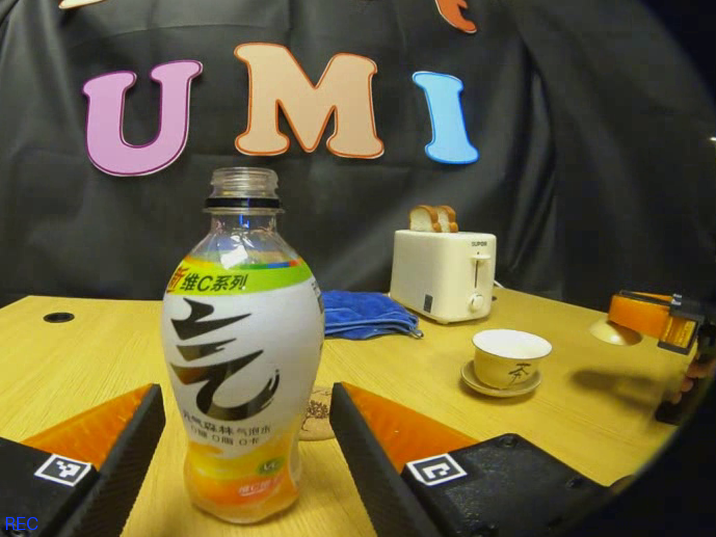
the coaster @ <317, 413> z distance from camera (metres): 0.270
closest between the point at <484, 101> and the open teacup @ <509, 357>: open teacup @ <509, 357>
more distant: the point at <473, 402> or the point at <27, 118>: point at <27, 118>
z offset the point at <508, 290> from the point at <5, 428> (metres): 0.766
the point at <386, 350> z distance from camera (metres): 0.451
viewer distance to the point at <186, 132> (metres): 0.603
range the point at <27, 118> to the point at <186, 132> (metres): 0.428
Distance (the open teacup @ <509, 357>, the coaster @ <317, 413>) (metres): 0.186
